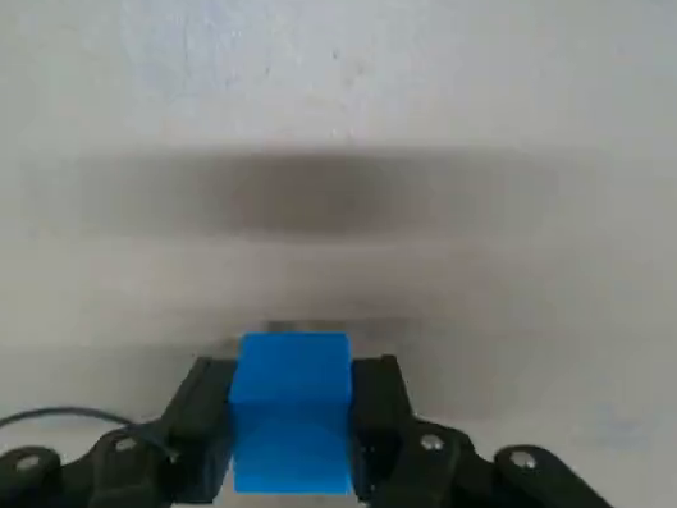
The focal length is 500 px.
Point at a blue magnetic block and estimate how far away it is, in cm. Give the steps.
Position in the image: (289, 412)
Opposite edges: (290, 333), (290, 493)
Size in pixels = 493 - 333 = 160 px
True size ≈ 4.3 cm
Depth = focal length · true size / size in pixels = 500 · 4.3 / 160 = 13.4 cm
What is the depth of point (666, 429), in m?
0.199
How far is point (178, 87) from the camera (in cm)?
16.7
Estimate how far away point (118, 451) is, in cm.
9.8
